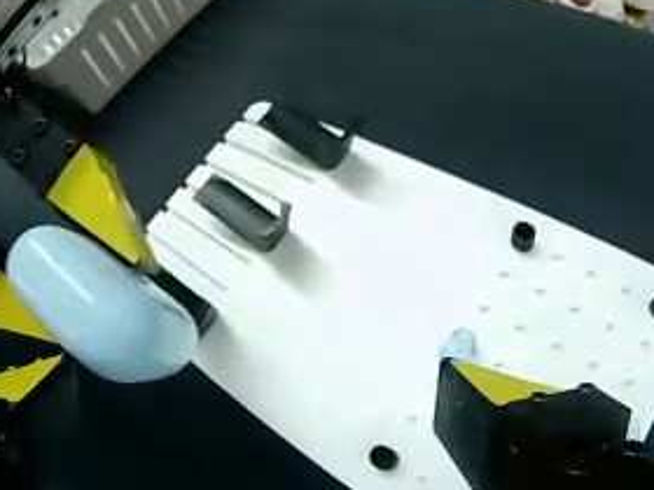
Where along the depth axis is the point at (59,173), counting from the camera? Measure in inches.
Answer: Approximately 5 in
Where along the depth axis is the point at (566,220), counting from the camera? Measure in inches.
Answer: Approximately 9 in
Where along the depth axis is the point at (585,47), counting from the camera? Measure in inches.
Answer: Approximately 11 in
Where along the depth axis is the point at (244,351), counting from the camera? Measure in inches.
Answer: Approximately 10 in
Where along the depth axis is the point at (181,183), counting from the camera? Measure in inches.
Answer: Approximately 13 in
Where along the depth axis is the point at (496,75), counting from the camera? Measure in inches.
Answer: Approximately 12 in
